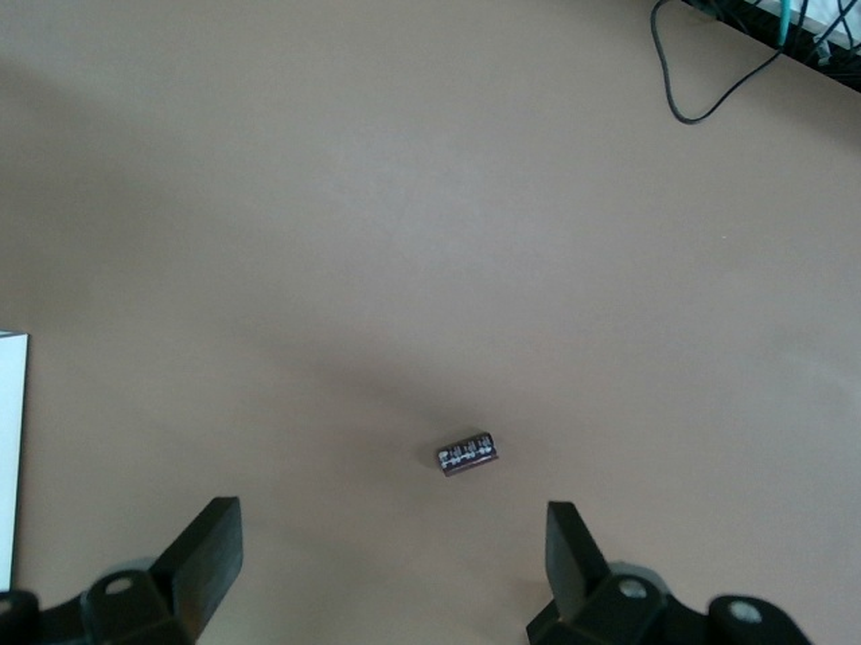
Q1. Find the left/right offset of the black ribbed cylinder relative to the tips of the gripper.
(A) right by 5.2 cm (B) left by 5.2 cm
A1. (A) right by 5.2 cm

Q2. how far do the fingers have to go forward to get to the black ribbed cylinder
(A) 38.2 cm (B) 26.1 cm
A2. (A) 38.2 cm

